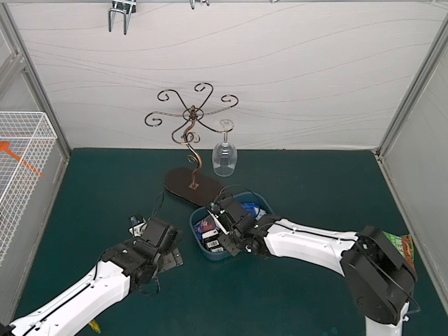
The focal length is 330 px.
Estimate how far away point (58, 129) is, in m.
1.16
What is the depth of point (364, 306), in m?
0.52
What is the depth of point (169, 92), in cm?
93.2
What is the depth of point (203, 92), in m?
0.93
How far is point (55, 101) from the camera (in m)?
1.09
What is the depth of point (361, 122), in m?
1.17
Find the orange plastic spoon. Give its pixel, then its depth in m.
(2, 146), 0.794 m
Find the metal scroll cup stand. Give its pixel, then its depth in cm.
(195, 185), 111.1 cm
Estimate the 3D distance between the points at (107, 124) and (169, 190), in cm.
32.4
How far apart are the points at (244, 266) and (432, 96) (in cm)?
76.8
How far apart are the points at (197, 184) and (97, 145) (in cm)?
43.6
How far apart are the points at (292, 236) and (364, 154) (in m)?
0.78
